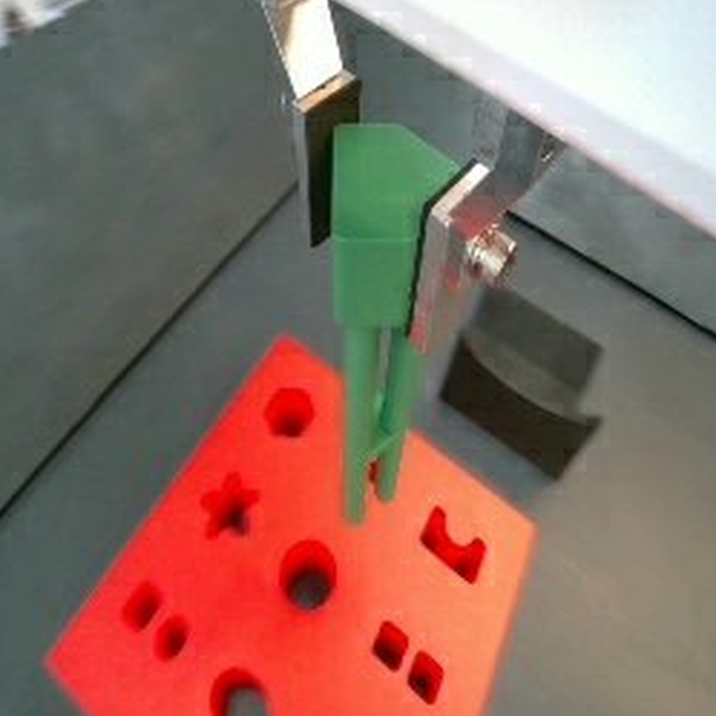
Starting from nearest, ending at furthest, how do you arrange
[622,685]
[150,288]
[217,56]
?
1. [622,685]
2. [150,288]
3. [217,56]

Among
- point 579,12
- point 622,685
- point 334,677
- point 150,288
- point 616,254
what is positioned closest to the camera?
point 579,12

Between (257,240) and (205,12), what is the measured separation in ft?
0.588

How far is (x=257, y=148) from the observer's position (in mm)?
506

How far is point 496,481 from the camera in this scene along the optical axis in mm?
391

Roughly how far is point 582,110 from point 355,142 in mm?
82

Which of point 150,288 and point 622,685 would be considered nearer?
point 622,685

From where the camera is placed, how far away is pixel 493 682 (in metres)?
0.318

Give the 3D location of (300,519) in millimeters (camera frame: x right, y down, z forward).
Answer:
(-40, 83, 309)

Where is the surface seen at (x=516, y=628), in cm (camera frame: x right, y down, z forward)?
(11.8, 15.1, 33.6)

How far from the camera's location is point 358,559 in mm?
300

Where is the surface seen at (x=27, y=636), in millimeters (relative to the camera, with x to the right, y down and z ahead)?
(-229, 145, 304)

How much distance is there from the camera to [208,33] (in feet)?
1.512

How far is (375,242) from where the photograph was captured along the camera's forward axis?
0.121m

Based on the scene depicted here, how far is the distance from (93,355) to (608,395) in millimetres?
480

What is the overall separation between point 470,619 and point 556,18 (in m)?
0.278

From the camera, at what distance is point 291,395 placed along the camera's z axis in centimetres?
36.2

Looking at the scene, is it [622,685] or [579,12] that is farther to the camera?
[622,685]

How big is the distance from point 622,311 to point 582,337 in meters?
0.110

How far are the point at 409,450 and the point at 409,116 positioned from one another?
0.426 metres

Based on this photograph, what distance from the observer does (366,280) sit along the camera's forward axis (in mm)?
128

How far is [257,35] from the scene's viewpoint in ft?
1.644

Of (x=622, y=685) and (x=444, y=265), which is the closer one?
(x=444, y=265)
